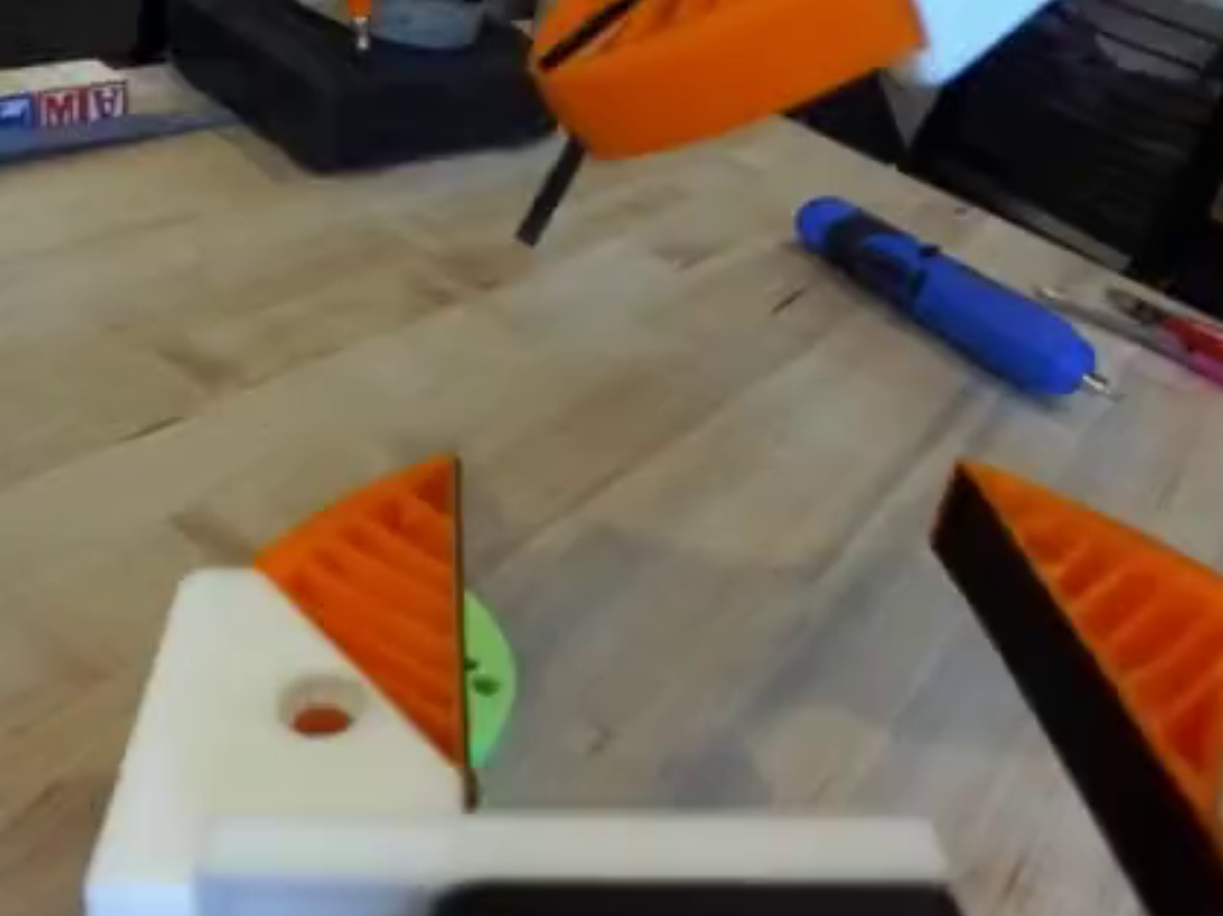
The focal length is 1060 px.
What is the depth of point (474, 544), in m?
0.414
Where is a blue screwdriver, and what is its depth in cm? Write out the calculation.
Position in the image: (999, 328)
Edge pixels: (800, 208), (1105, 391)
Apparent size = sqrt((1105 - 800)^2 + (391 - 208)^2) = 356 px
Actual size: about 21.9 cm
Distance = focal length * actual size / apparent size = 1060 * 21.9 / 356 = 65.2 cm
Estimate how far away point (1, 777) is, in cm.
29.4
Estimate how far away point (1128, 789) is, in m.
0.118
